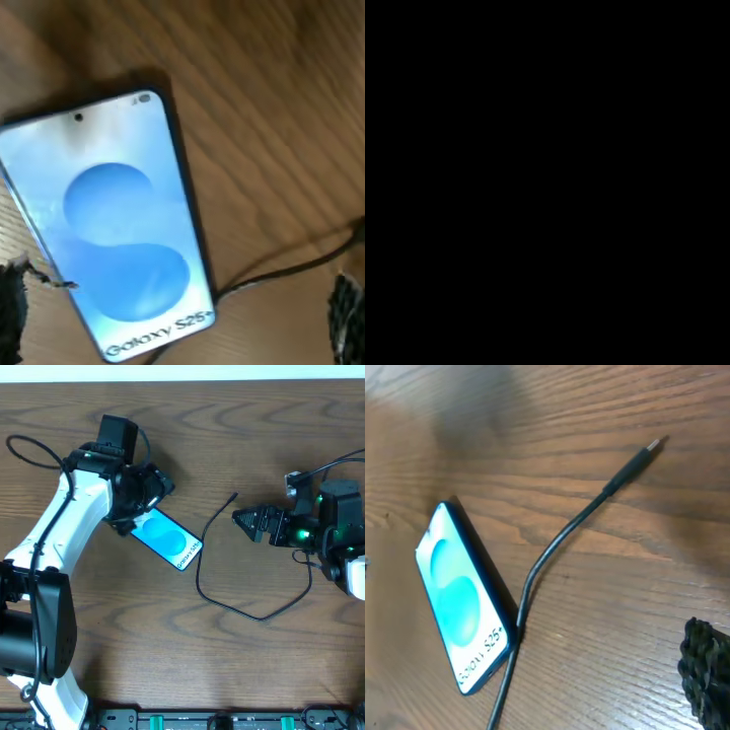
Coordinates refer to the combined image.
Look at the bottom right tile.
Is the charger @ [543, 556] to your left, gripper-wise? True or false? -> false
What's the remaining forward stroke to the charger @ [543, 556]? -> That'd be 4.5 inches.
